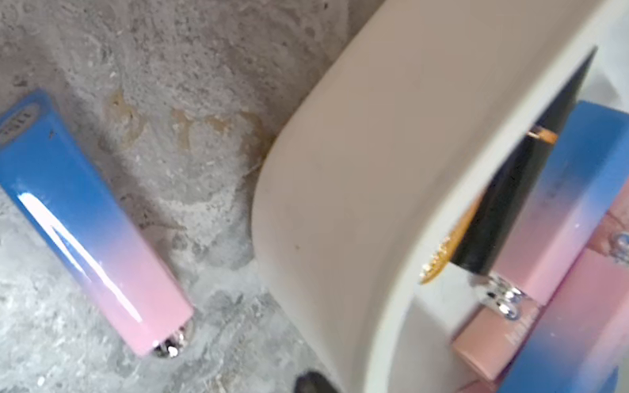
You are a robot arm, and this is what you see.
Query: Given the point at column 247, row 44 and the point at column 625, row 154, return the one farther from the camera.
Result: the point at column 625, row 154
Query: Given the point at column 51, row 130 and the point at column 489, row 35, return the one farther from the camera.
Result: the point at column 489, row 35
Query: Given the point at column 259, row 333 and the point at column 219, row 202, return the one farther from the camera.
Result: the point at column 259, row 333
